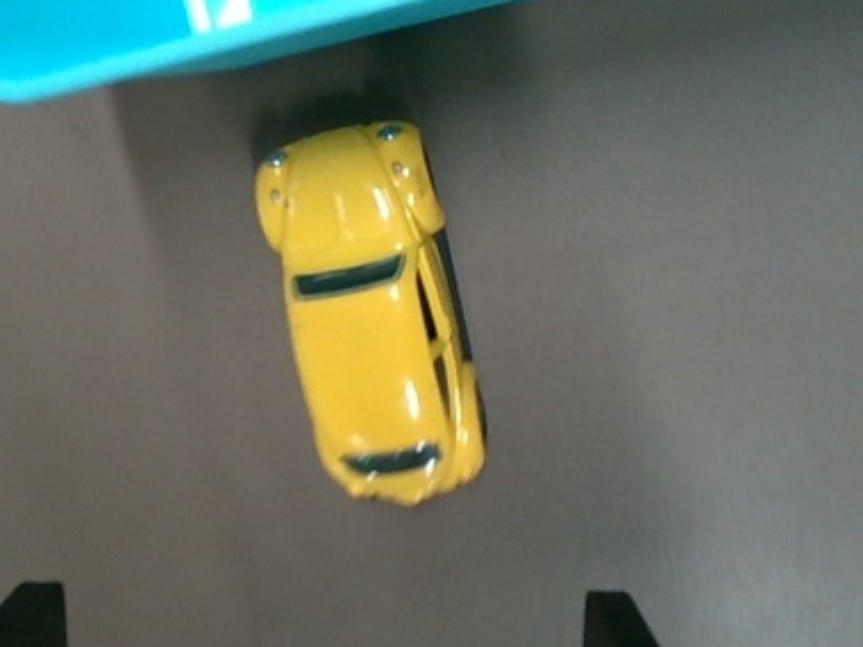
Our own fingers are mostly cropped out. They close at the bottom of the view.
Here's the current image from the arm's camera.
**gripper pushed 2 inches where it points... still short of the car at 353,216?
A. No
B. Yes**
B.

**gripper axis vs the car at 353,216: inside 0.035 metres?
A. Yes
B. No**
B.

